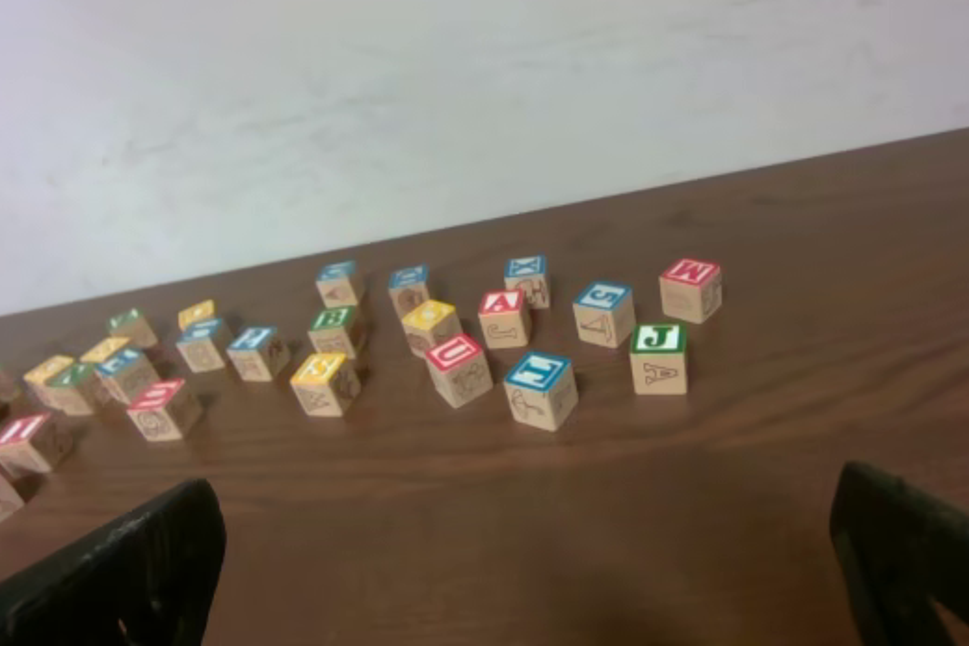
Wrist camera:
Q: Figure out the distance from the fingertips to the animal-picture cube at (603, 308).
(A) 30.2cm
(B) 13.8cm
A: (A) 30.2cm
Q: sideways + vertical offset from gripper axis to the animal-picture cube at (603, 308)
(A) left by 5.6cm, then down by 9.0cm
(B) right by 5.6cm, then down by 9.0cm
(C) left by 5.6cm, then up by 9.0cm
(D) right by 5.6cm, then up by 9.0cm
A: (B) right by 5.6cm, then down by 9.0cm
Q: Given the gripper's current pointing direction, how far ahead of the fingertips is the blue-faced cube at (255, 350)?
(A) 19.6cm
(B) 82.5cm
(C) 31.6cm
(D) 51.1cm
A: (C) 31.6cm
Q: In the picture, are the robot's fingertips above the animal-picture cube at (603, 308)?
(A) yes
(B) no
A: (B) no
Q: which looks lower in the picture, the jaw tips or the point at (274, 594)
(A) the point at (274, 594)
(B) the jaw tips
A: (A) the point at (274, 594)
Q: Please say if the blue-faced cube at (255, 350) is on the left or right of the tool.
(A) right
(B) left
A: (B) left
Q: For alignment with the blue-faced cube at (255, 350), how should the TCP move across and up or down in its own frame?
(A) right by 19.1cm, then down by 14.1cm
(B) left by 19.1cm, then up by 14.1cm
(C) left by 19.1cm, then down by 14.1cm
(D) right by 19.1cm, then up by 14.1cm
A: (C) left by 19.1cm, then down by 14.1cm
